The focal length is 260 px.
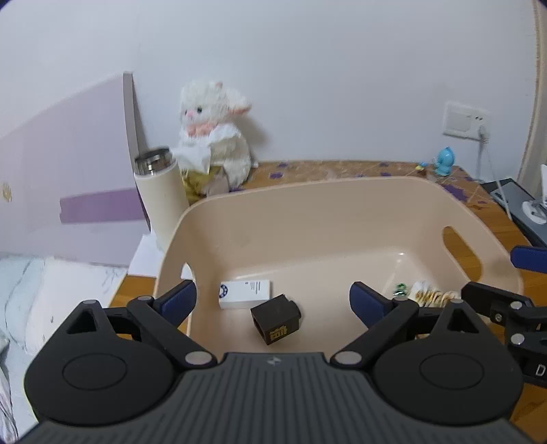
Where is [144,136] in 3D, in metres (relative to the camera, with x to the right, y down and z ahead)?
(-0.346, -0.228, 0.589)

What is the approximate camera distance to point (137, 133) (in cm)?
58.4

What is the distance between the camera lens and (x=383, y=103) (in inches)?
20.32

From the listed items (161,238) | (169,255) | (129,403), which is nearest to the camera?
(129,403)

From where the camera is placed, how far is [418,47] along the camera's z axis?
1.366 feet

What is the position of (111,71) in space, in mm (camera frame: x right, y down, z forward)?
(-421, -391, 472)

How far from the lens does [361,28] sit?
412mm

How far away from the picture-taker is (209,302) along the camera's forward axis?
27.0cm

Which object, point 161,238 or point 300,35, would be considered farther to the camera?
point 300,35

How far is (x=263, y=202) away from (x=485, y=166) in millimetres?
741

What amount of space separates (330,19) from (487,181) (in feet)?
2.19

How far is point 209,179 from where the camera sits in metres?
0.44

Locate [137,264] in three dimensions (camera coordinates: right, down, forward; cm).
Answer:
(-21.5, 6.7, 35.7)

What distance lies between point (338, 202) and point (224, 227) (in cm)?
13.4

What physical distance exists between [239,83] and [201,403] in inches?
23.20

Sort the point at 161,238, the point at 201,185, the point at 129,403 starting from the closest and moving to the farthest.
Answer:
1. the point at 129,403
2. the point at 161,238
3. the point at 201,185

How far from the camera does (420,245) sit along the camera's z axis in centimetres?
30.1

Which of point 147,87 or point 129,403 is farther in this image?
point 147,87

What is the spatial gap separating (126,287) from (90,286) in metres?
0.49

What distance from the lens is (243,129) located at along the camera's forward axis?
0.58 m

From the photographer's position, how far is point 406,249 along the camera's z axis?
1.057 ft

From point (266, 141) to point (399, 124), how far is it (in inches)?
13.23

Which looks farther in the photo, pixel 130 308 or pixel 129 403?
pixel 130 308
